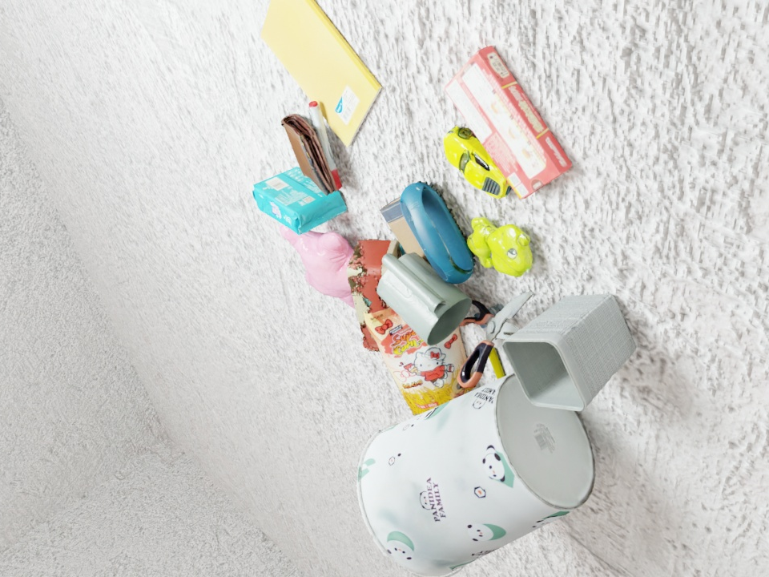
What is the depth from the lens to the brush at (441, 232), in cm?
93.6
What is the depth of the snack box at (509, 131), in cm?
78.4
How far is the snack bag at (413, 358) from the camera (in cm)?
109.3
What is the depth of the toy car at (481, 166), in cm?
85.0
